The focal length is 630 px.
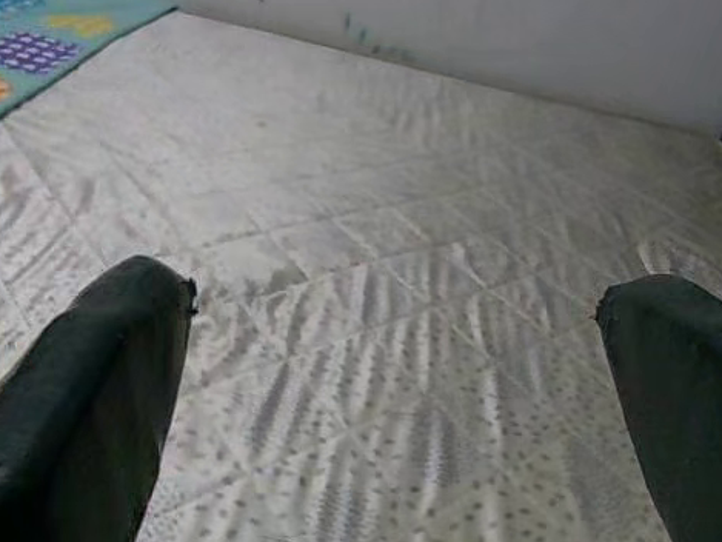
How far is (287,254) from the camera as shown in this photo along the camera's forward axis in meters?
0.716

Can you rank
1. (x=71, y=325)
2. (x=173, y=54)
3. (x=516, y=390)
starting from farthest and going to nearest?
(x=173, y=54), (x=516, y=390), (x=71, y=325)

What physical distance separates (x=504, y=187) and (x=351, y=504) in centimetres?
61.1

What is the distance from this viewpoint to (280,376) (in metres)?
0.570

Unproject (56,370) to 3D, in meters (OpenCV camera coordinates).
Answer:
(-0.032, 0.010, 0.065)

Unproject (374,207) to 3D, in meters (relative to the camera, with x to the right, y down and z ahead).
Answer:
(0.019, -0.085, 0.838)

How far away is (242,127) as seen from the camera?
946mm

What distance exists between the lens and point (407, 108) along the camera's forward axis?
3.717 ft

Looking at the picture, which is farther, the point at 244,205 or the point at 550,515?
the point at 244,205

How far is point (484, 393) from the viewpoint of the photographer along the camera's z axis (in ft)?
1.985

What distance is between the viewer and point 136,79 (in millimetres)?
1010

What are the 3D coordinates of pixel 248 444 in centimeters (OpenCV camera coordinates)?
(-9.0, 14.0, 50.5)

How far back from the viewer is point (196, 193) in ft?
2.562

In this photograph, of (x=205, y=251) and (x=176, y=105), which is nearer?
(x=205, y=251)

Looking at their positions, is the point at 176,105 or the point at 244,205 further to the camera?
the point at 176,105

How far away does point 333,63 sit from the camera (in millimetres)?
1237

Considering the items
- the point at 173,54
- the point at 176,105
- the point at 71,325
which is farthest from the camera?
the point at 173,54

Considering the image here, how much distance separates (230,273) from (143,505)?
600 mm

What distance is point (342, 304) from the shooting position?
2.186 feet

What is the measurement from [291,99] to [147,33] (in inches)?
13.57

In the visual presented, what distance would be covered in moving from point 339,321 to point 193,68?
25.91 inches

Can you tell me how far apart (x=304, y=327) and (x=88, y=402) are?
564mm

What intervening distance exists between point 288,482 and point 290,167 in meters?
0.503
